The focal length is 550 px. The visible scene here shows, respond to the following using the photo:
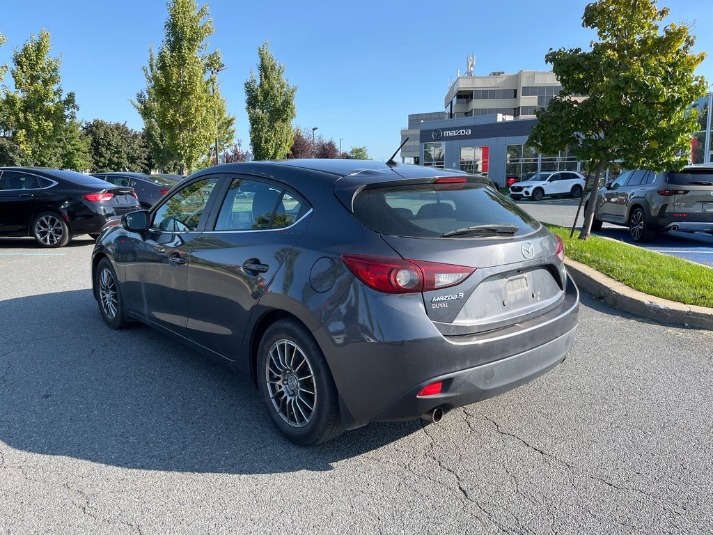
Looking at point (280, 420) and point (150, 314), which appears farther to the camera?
point (150, 314)

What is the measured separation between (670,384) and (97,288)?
201 inches

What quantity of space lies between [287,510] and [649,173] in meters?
11.4

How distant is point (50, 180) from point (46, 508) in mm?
9601

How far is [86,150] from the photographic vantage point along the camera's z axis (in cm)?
4200

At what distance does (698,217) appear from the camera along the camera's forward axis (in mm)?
10469

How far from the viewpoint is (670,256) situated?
870 cm

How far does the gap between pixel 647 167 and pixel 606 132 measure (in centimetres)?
99

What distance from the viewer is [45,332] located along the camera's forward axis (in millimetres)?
5062

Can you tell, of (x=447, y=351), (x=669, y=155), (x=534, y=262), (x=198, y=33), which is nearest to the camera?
(x=447, y=351)

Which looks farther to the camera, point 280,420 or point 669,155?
point 669,155

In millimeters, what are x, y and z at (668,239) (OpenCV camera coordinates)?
(6956, -628, 12156)

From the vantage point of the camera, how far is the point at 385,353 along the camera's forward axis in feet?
8.48

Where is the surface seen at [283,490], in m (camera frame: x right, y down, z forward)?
(-0.35, 1.09, 2.66)

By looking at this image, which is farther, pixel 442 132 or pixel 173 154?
pixel 442 132

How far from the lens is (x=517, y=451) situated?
3000 mm

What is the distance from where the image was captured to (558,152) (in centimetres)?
1038

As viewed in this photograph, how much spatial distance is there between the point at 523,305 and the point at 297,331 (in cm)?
125

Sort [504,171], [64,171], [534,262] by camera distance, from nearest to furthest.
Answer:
[534,262]
[64,171]
[504,171]

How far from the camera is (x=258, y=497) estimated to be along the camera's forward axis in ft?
8.54

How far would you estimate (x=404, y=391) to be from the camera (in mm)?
2629

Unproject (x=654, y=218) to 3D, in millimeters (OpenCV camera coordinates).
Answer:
(5906, -974, 10828)

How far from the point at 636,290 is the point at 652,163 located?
4.64 meters
